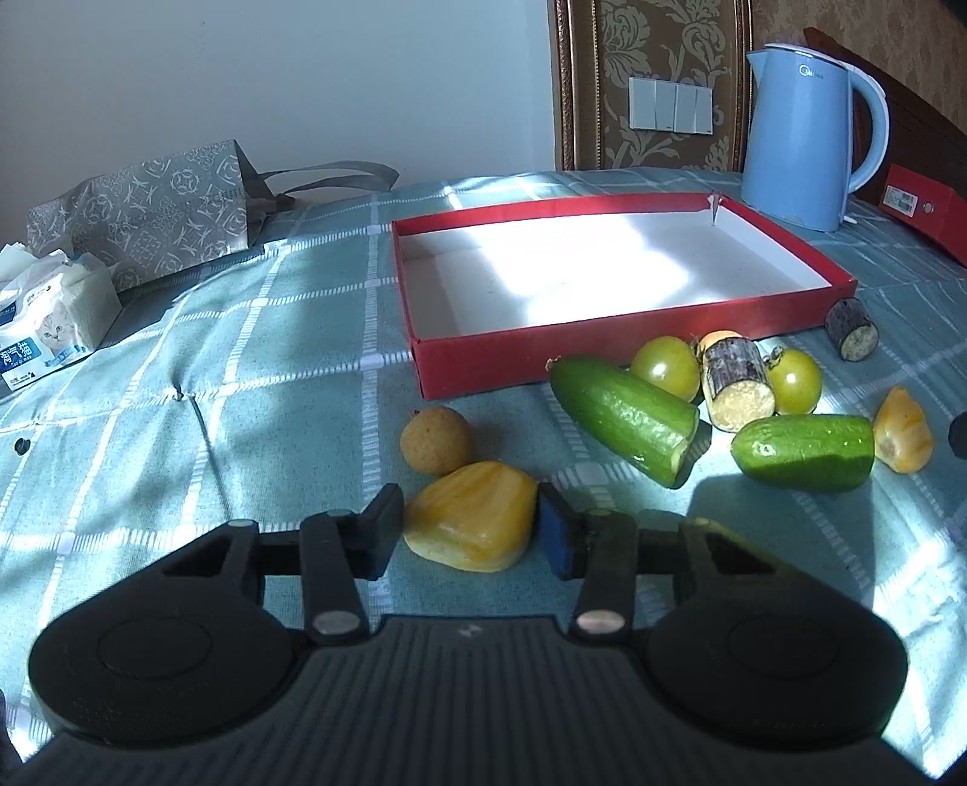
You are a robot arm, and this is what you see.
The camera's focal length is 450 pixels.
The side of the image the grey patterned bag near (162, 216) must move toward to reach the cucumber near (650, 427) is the right.
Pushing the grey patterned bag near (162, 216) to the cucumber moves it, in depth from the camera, closer
